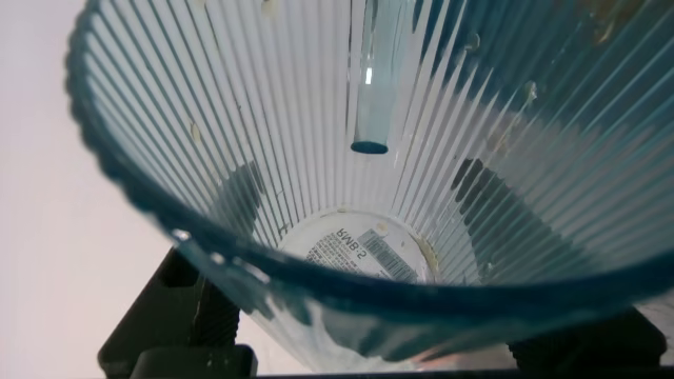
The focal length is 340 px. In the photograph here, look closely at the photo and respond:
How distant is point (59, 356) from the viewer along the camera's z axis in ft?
0.855

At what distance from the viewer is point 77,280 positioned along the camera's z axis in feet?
0.883

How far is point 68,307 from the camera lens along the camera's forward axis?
266 mm

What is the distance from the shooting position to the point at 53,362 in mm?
260
